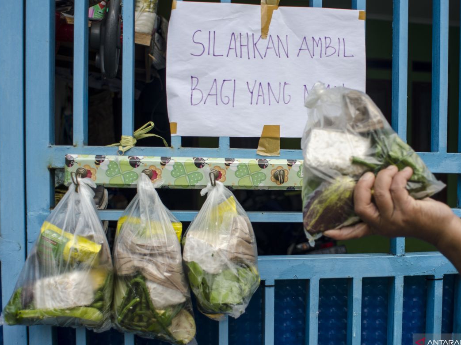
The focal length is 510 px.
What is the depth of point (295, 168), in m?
0.849
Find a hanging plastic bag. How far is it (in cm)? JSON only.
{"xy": [151, 271], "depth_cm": 73.3}
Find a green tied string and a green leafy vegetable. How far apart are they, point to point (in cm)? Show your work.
Green tied string: at (135, 137), depth: about 84.8 cm
Green leafy vegetable: at (77, 313), depth: about 71.9 cm
Gap across the image: about 26.2 cm
Depth gap = 84.8 - 71.9 = 12.9 cm
Straight-line distance = sqrt(gap across the image^2 + depth gap^2) = sqrt(26.2^2 + 12.9^2) = 29.2 cm
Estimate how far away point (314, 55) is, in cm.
87.8
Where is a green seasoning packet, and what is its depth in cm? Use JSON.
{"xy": [65, 246], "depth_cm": 72.3}
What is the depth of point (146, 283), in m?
0.731
